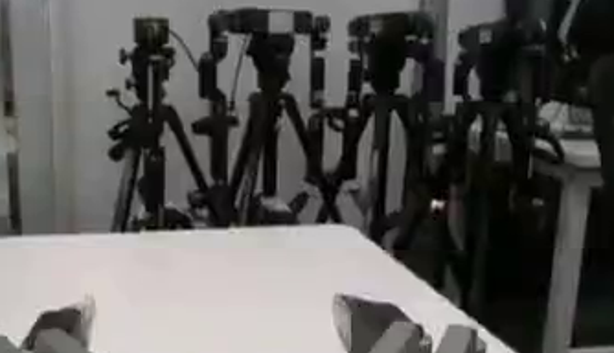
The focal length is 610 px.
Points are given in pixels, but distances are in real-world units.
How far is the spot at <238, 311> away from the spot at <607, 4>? 1.33 metres
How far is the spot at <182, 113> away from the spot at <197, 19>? 0.27 metres
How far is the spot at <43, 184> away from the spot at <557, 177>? 1.24 metres
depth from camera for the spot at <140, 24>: 1.14 metres
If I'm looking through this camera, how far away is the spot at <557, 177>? 1.45 metres
